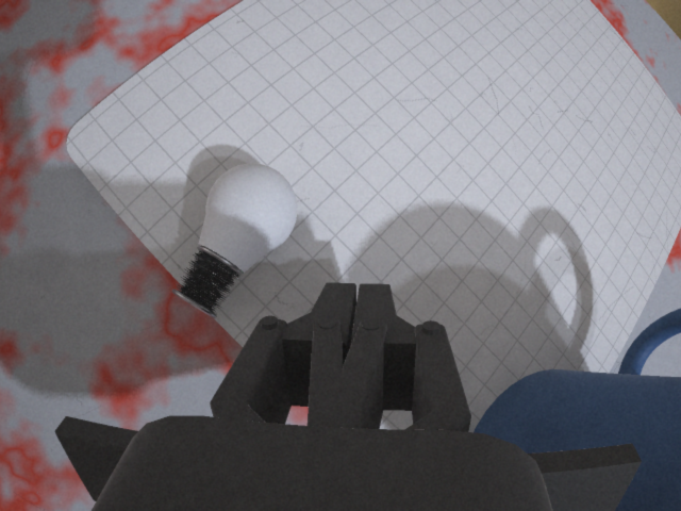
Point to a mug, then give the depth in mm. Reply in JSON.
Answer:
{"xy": [676, 422], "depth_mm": 90}

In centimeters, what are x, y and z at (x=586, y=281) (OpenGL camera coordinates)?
(11.5, -1.2, -19.2)

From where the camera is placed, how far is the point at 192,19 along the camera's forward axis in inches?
6.63

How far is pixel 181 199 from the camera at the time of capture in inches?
6.10

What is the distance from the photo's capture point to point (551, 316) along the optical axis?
184mm

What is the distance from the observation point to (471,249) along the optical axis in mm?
179

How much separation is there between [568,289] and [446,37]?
0.425 ft

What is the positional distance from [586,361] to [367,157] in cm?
13.5

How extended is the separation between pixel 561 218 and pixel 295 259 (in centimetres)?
12.3

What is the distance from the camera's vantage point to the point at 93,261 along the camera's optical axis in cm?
14.7

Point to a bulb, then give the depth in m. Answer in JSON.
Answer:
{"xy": [237, 231], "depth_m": 0.132}

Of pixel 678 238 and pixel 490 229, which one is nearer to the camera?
pixel 490 229

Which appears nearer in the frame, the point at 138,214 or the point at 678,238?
the point at 138,214

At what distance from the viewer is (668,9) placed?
1754 millimetres

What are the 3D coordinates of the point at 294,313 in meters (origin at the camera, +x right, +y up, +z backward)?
(-0.016, -0.020, -0.159)

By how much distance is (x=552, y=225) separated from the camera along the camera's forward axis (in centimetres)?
19.1

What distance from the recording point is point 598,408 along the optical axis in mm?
120

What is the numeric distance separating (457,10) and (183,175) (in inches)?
5.95
